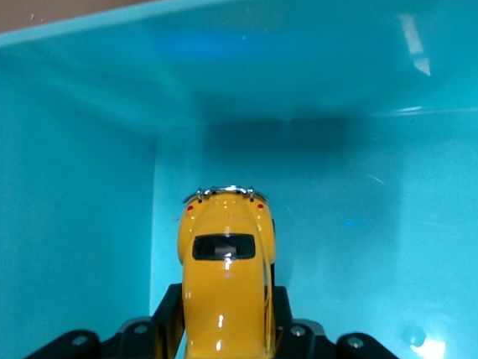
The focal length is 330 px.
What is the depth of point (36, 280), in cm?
13.4
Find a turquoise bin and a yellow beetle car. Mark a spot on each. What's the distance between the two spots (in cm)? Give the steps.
Turquoise bin: pixel (360, 103), depth ≈ 15.4 cm
Yellow beetle car: pixel (227, 231), depth ≈ 14.2 cm
Gap across the image ≈ 8.6 cm
Depth gap = 15.4 − 14.2 = 1.2 cm
Total distance = √(gap across the image² + depth gap²) = √(8.6² + 1.2²) = 8.7 cm
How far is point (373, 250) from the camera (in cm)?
16.0
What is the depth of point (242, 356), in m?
0.135
